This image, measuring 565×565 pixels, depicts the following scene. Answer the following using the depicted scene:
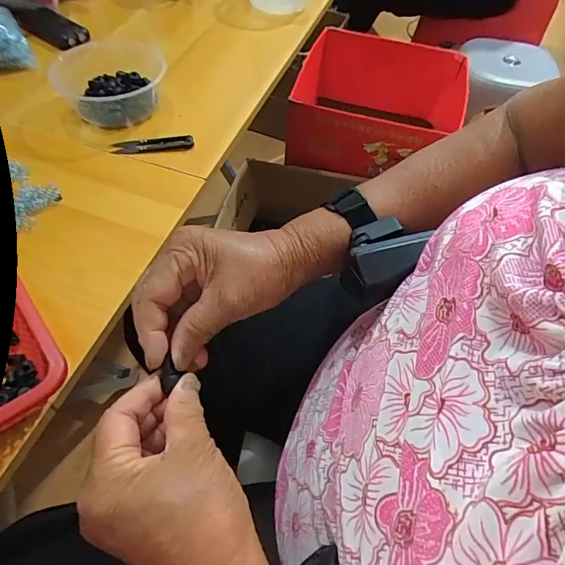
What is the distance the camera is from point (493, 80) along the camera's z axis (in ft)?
3.713

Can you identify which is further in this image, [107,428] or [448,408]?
[107,428]

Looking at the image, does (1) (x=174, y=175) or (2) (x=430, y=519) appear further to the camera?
(1) (x=174, y=175)

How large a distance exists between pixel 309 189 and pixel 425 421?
85.6 centimetres

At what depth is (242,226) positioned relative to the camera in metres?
1.082

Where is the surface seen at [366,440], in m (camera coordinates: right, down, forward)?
(0.043, 0.081, 0.218)

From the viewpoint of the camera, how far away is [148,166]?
1.703ft

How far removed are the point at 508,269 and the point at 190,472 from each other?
0.181m

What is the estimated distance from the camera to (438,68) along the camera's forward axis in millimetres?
1068

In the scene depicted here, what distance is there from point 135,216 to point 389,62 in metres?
0.863

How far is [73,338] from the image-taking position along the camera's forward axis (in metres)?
0.392

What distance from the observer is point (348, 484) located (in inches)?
8.64

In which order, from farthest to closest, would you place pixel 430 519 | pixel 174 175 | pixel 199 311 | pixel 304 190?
pixel 304 190
pixel 174 175
pixel 199 311
pixel 430 519

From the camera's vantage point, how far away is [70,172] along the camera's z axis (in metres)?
0.508

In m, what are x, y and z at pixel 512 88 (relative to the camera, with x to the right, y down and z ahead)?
(0.630, -0.530, 1.158)

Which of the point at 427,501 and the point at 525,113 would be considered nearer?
the point at 427,501

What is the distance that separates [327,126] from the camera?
0.880 meters

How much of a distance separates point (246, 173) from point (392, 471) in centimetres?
84.9

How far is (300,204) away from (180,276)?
2.601ft

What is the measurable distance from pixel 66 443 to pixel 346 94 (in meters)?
1.062

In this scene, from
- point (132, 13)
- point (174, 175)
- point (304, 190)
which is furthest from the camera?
point (304, 190)

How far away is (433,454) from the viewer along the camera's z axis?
16.4cm

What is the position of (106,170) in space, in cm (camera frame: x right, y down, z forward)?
(-21.3, -13.5, 51.1)
